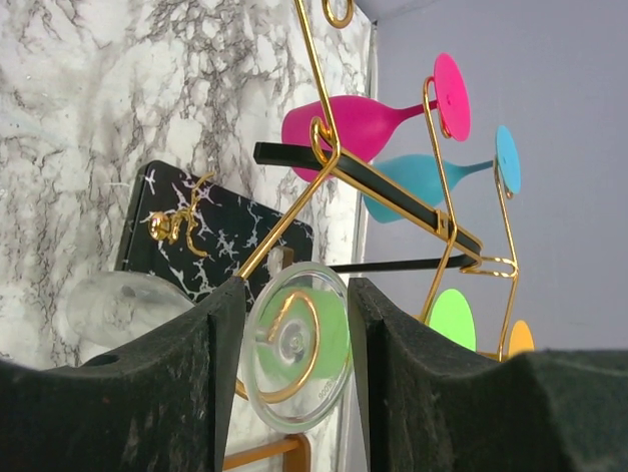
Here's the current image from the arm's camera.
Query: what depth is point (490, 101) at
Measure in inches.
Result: 25.6 inches
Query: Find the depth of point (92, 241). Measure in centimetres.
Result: 37.5 centimetres
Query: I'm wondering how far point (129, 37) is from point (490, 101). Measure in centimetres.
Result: 54.3 centimetres
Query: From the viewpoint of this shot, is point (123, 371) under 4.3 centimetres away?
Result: No
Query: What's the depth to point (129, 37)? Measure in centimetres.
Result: 42.3 centimetres
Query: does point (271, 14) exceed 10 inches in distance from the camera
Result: Yes
